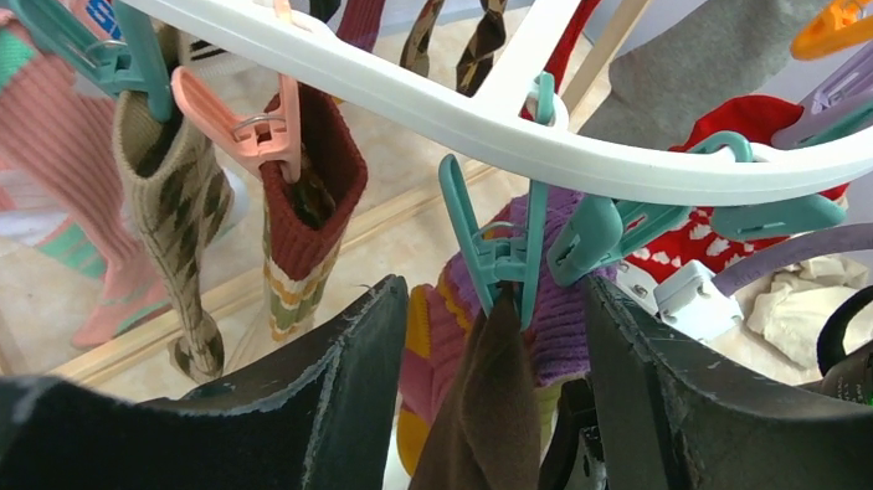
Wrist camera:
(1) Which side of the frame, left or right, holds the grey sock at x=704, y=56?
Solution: right
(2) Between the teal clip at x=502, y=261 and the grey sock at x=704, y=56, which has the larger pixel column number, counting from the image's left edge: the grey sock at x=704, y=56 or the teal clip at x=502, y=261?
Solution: the grey sock
